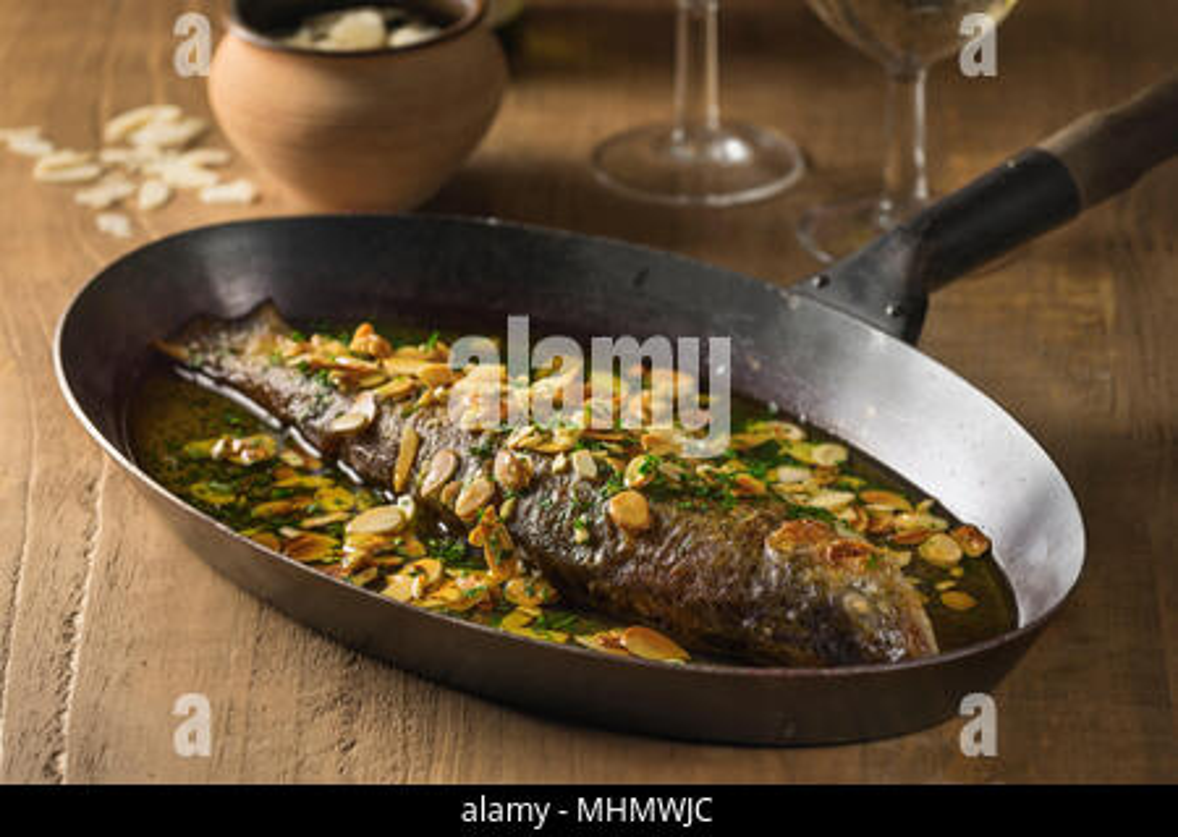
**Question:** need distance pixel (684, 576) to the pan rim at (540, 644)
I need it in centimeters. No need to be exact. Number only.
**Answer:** 8

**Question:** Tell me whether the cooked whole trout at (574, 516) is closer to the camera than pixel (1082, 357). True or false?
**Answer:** True.

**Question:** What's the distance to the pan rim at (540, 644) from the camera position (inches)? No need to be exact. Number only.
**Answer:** 32

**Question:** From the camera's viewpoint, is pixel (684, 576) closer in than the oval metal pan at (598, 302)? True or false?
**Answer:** True.

